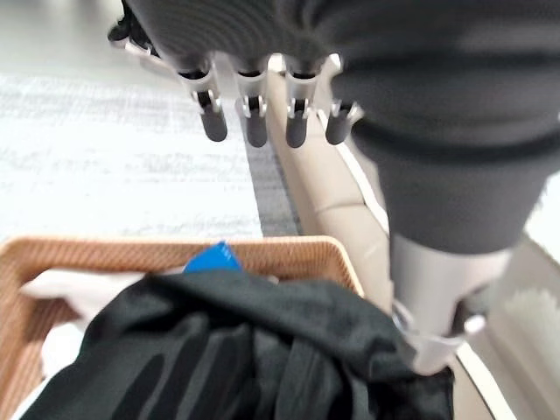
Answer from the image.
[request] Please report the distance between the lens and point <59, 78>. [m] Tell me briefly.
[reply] 0.963 m, roughly.
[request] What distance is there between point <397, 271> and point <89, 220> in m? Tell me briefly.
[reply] Straight line: 0.698 m.
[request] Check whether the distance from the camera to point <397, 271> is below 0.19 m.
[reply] yes
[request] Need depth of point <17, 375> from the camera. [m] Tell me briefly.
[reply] Somewhere near 0.280 m.
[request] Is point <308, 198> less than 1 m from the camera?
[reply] yes
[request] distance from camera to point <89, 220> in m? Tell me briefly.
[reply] Maybe 0.602 m.
